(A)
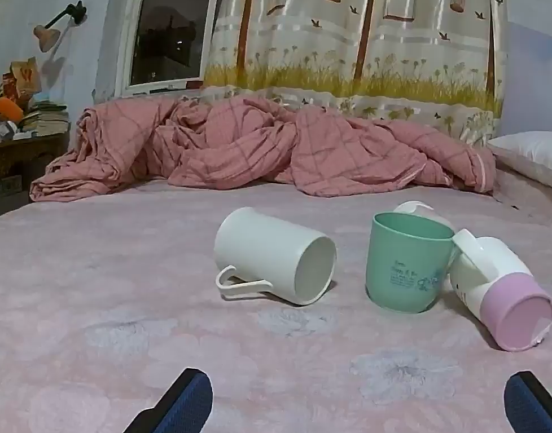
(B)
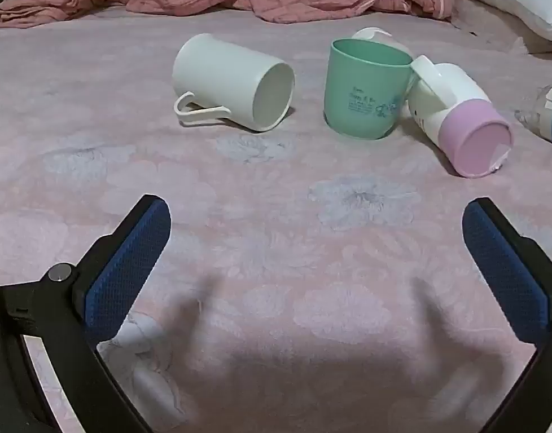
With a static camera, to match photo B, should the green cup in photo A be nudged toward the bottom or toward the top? Toward the top
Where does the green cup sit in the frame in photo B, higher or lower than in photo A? Higher
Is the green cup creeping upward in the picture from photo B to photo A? No
